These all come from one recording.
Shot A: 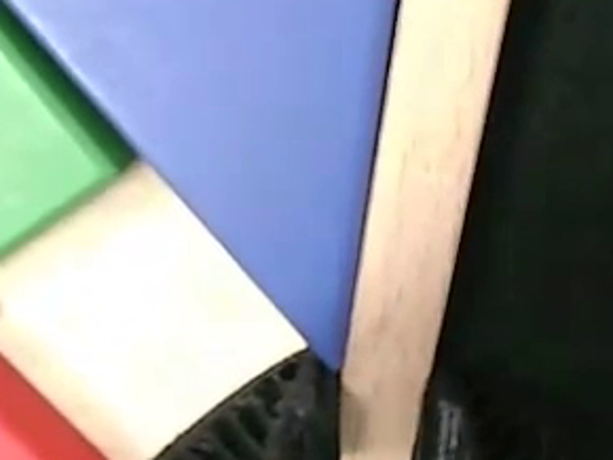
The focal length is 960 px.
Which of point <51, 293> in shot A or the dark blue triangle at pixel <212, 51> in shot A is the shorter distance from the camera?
the dark blue triangle at pixel <212, 51> in shot A
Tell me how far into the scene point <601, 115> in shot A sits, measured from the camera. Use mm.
98 mm
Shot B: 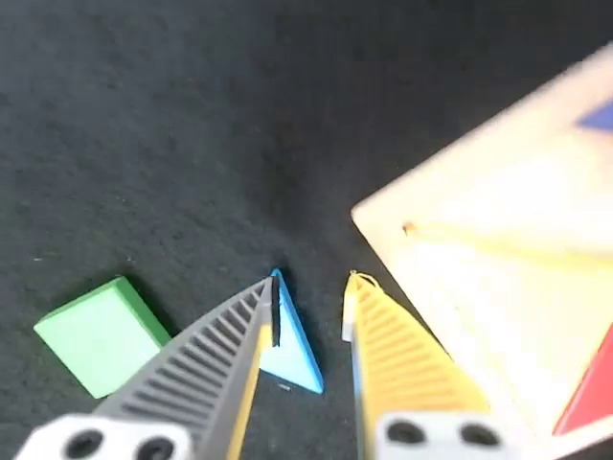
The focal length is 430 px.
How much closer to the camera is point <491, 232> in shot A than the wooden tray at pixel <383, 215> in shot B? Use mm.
22 mm
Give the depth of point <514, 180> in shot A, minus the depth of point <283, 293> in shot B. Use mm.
-34 mm
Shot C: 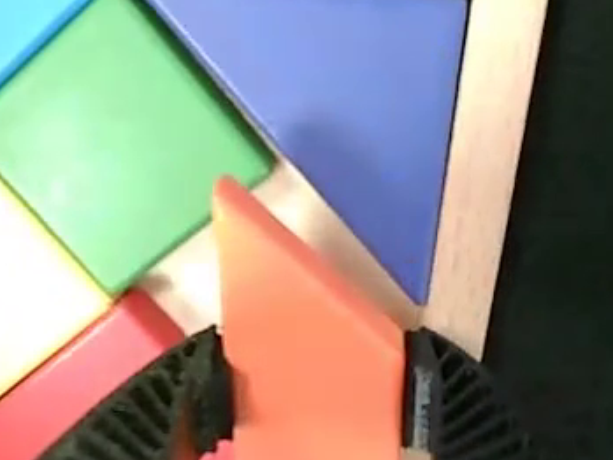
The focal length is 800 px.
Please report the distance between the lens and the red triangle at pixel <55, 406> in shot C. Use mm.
146 mm
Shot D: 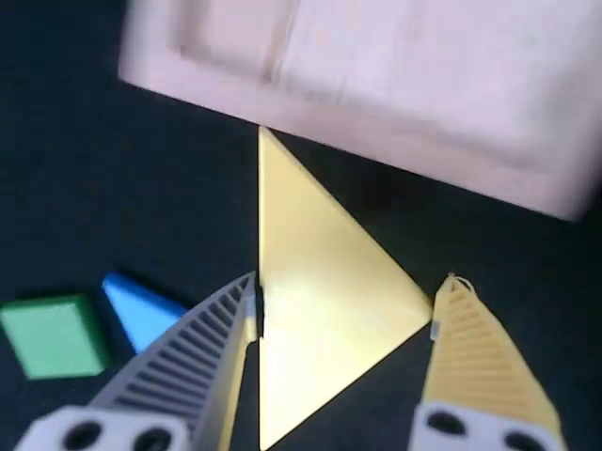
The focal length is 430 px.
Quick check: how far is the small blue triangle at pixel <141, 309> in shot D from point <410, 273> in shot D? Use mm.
107 mm
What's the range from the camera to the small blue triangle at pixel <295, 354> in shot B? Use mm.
145 mm
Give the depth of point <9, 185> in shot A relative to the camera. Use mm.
113 mm
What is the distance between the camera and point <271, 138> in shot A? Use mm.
107 mm
